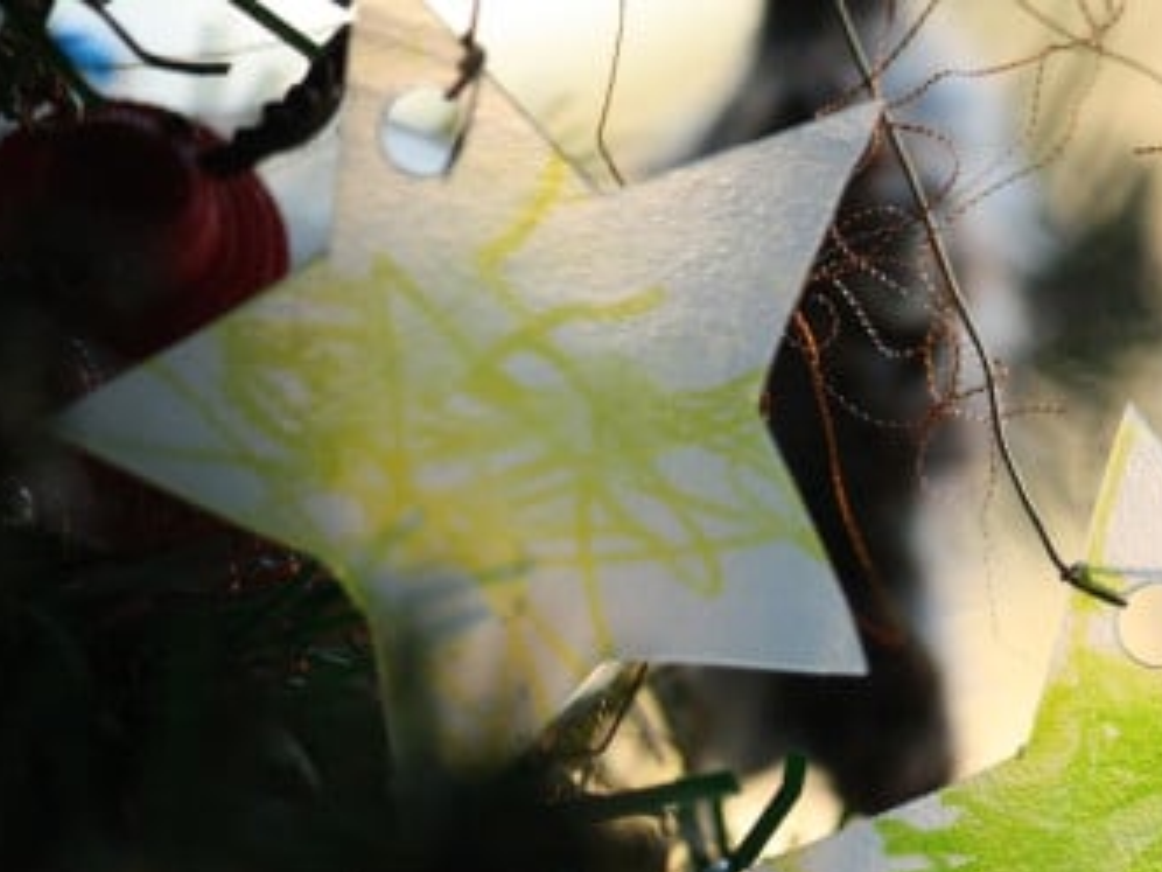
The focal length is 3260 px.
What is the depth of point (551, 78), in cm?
28.5
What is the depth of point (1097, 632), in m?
0.249
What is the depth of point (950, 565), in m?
0.294
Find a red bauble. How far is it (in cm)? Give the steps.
Location: (120, 274)
Opposite edges: (103, 103), (152, 548)
Span in the image = sqrt((152 - 103)^2 + (548 - 103)^2) = 448 px
True span: about 2.9 cm
Distance = focal length * true span / span in the image = 3260 * 2.9 / 448 = 21.1 cm
